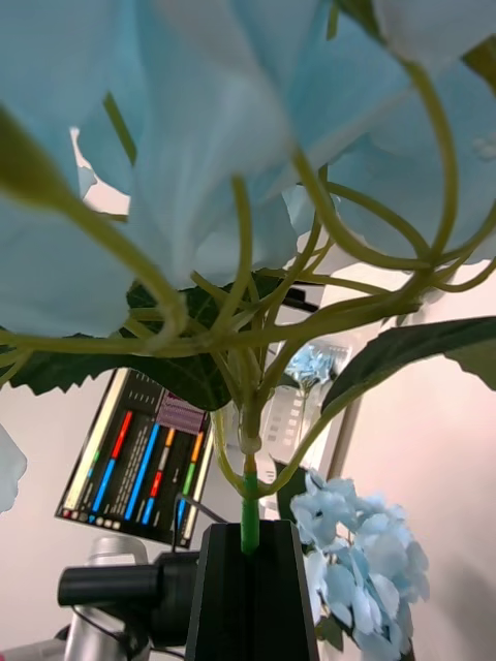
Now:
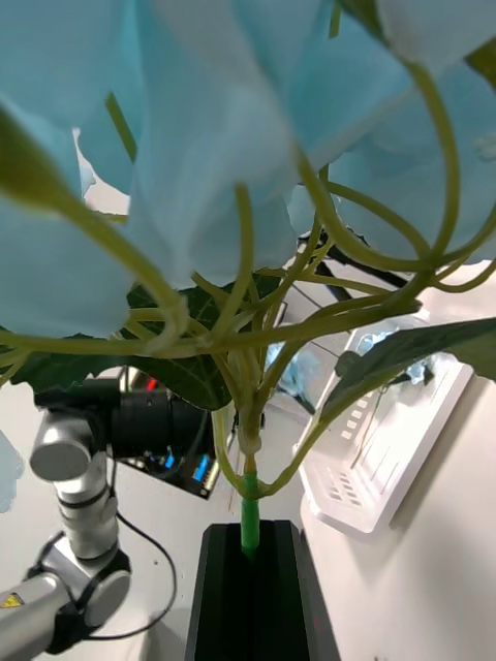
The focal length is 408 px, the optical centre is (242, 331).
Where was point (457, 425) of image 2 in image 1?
[355, 407]
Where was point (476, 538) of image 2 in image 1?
[372, 484]
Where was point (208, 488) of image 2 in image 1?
[187, 536]
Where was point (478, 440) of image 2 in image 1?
[368, 413]
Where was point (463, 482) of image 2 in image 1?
[362, 448]
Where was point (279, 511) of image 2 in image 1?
hidden
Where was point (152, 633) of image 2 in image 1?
out of view
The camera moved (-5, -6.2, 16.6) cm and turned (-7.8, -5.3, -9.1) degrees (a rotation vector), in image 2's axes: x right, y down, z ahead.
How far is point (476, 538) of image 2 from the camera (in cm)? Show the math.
Match in image 1: (372, 484)
Lens distortion: small
With the camera's turn undone = (372, 484) rotated by (7.8, 5.3, 9.1) degrees = (386, 448)
Parallax in x = 386 - 476 = -90 px
Pixels from centre = 386 - 242 = 144 px
Depth = (focal length · move right - pixels from centre · move ahead) / parallax = (408 · (-5) - 144 · 16.6) / (-90) = (-2040 - 2390.4) / (-90) = -4430.4 / (-90) = 49.2 cm
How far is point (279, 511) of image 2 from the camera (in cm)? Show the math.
Match in image 1: hidden, so can't triangulate
Depth by eye ≈ 250.2 cm
